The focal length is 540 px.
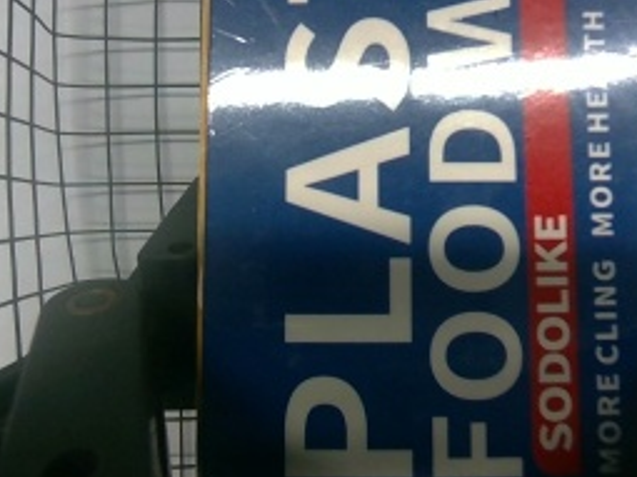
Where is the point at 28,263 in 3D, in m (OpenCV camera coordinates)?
(-0.080, 0.007, 0.157)

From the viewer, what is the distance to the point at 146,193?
15.3cm

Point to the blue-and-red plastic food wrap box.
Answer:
(433, 218)

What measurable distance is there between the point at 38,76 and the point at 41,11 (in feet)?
0.06

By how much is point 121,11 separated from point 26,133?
4.3 cm

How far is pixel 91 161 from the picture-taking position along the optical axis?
0.15 meters

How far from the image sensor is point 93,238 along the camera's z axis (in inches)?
6.10

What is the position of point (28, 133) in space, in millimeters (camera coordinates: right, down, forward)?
(-80, -29, 155)

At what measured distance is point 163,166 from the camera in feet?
0.50

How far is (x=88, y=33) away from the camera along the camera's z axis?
0.15 meters

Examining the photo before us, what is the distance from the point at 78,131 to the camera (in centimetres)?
15.4

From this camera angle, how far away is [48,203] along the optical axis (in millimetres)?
156

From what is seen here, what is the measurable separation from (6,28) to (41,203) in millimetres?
50

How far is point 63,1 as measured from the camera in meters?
0.15

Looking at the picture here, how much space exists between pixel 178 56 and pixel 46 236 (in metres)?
0.06
